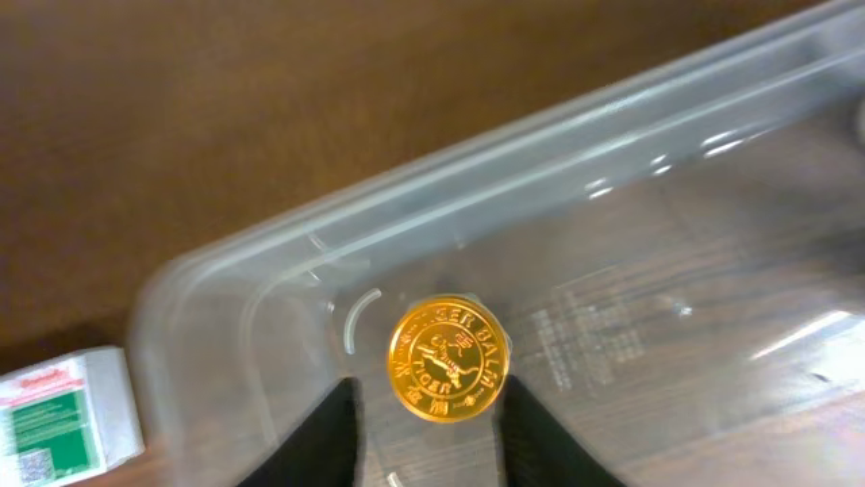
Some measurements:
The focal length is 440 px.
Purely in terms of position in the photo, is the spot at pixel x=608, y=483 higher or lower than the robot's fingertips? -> The spot at pixel x=608, y=483 is lower in the photo.
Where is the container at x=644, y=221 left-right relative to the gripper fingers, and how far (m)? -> Just about 0.094 meters to the right.
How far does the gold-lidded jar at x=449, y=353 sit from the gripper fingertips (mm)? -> About 38 millimeters.
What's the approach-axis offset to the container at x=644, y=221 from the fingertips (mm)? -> About 109 millimeters along the axis.
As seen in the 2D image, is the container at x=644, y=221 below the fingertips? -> No.
